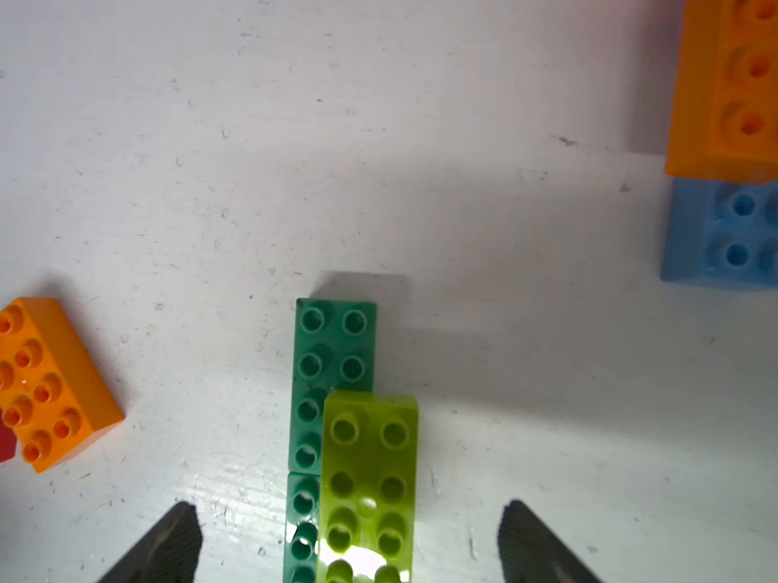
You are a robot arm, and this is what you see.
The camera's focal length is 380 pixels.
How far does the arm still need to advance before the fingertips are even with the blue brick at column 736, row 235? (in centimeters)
6.7 cm
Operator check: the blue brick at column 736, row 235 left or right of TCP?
right
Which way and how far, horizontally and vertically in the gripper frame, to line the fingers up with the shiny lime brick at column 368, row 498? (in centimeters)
0.6 cm right / 2.1 cm down
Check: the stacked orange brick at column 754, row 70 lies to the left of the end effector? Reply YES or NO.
NO
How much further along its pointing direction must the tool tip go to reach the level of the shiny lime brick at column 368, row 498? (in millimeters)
23 mm
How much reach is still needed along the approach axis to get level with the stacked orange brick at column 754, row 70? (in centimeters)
7.1 cm
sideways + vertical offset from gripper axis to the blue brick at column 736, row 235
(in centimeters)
13.4 cm right / 4.9 cm up
